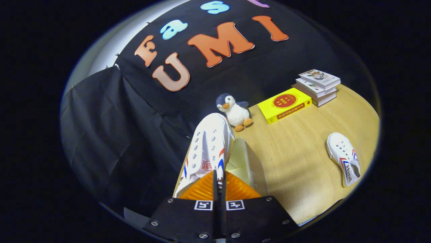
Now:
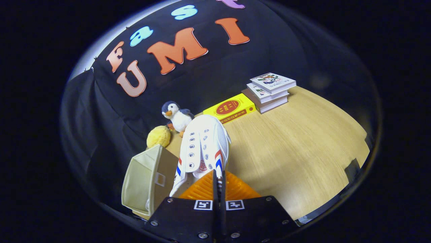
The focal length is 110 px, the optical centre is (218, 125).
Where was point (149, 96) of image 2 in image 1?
[192, 90]
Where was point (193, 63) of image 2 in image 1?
[239, 57]
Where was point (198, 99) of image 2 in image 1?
[247, 93]
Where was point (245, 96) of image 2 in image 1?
[299, 90]
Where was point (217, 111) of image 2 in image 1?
[275, 104]
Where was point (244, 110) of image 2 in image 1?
[303, 104]
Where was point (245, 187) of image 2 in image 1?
on the gripper
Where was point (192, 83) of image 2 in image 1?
[241, 77]
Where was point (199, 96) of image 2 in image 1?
[248, 90]
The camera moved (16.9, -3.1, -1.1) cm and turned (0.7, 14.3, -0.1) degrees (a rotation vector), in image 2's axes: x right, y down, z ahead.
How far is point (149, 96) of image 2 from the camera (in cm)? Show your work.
Same point in image 1: (192, 90)
Lens distortion: too large to triangulate
Estimated depth ≈ 73.2 cm
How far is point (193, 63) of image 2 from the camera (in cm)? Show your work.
Same point in image 1: (239, 57)
Lens distortion: too large to triangulate
Estimated depth ≈ 60.4 cm
